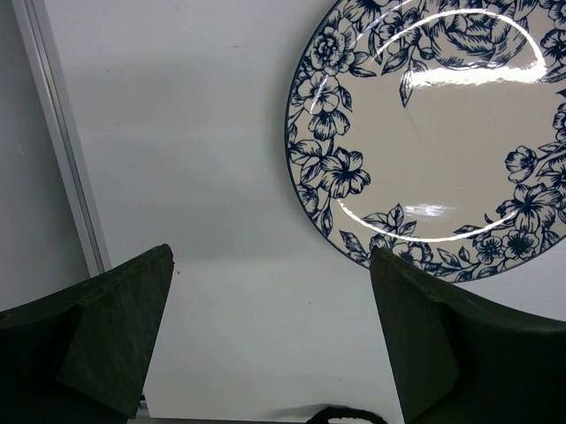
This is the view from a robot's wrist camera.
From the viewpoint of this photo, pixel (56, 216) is 325 mm away.
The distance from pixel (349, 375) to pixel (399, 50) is 274 mm.
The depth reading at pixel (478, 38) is 216 mm.
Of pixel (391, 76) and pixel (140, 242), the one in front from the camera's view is pixel (391, 76).
